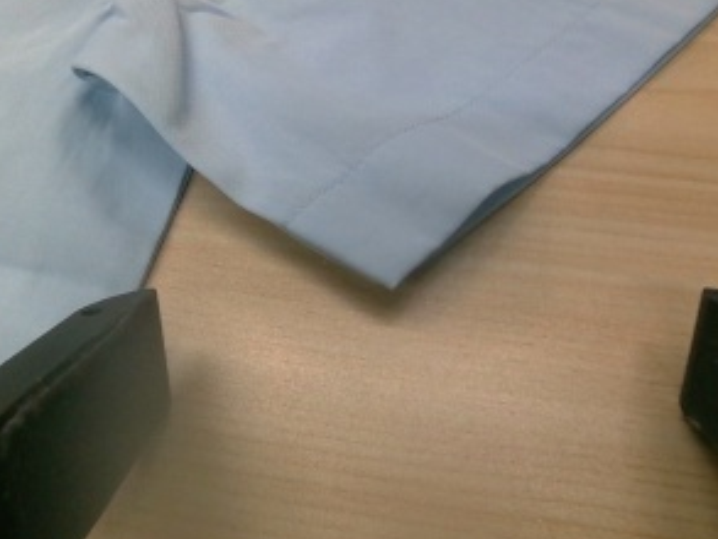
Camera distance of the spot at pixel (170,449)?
approximately 98 millimetres
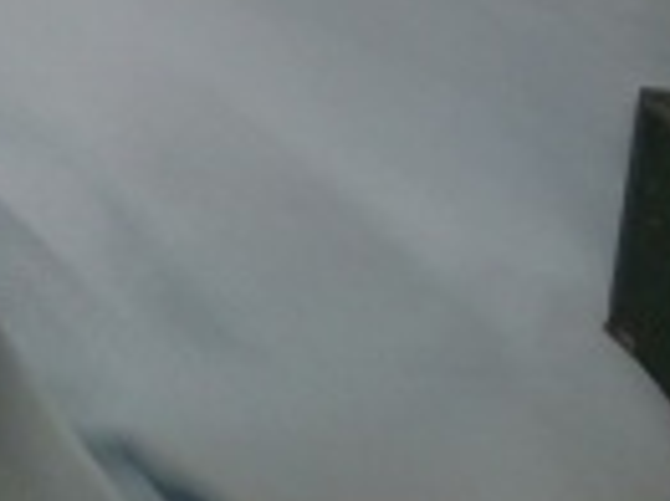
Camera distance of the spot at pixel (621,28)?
approximately 135 millimetres
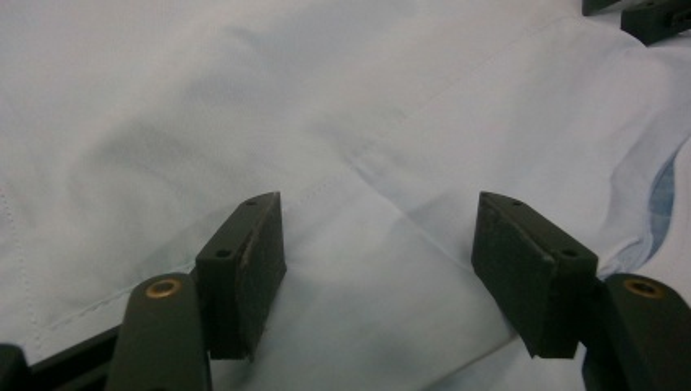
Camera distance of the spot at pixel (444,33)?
approximately 190 millimetres
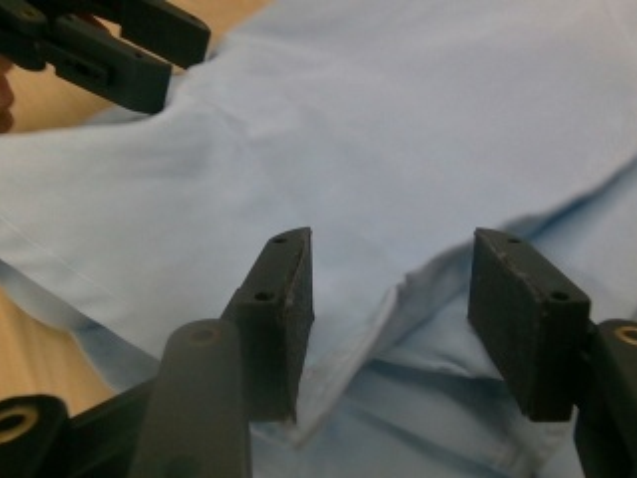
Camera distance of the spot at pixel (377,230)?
approximately 159 millimetres
